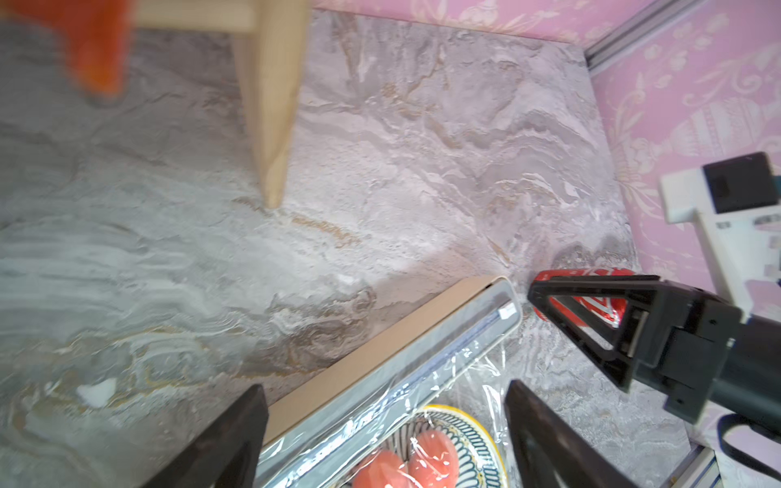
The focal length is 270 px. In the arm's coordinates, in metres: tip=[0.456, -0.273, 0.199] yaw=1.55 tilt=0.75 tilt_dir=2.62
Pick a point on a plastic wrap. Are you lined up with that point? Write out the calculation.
Plastic wrap: at (372, 421)
Where the gripper would land, going straight down: (309, 328)
Gap right in the picture ≈ 0.041 m
Gap up in the picture ≈ -0.059 m
Picture right, in the arm's axes = (cos(yaw), sin(yaw)) = (cos(1.55), sin(1.55)) = (0.021, 1.000)
Picture up, in the arm's axes = (-sin(yaw), cos(yaw)) = (-1.000, 0.021)
Move = gap right · picture right + gap up · picture up = 0.041 · (0.021, 1.000) + (-0.059) · (-1.000, 0.021) = (0.060, 0.040) m
Target = tip + move = (0.456, -0.273) + (0.060, 0.040) = (0.516, -0.233) m
Distance to move = √(0.060² + 0.040²) = 0.072 m
Lined up (within 0.02 m)? 0.072 ≥ 0.02, so no
